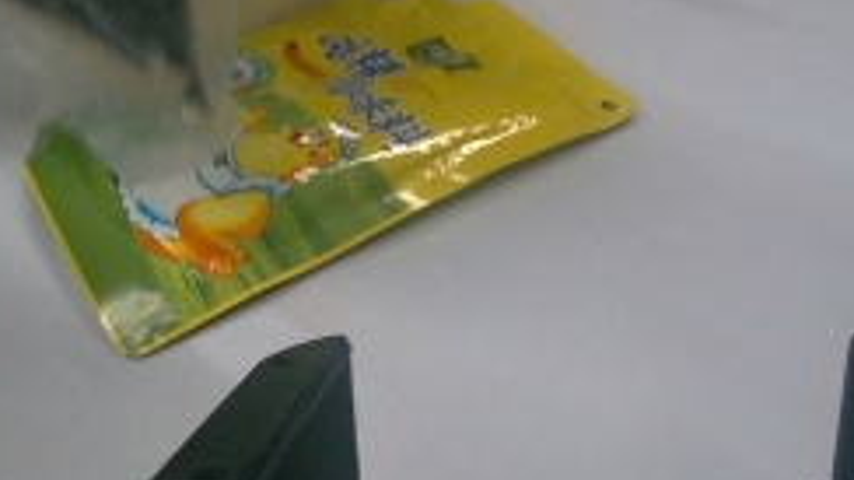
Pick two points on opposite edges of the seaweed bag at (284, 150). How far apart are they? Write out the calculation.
Real size ≈ 19.8 cm
Edges: (70, 255), (533, 30)
Size in pixels = sqrt((533 - 70)^2 + (255 - 30)^2) = 515 px
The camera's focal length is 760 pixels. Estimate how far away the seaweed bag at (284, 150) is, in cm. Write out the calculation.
Distance = focal length * real size / size in pixels = 760 * 19.8 / 515 = 29.2 cm
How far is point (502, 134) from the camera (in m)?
0.271
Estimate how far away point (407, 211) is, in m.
0.253
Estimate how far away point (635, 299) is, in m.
0.231
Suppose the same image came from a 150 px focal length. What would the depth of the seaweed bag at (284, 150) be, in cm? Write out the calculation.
Distance = focal length * real size / size in pixels = 150 * 19.8 / 515 = 5.8 cm
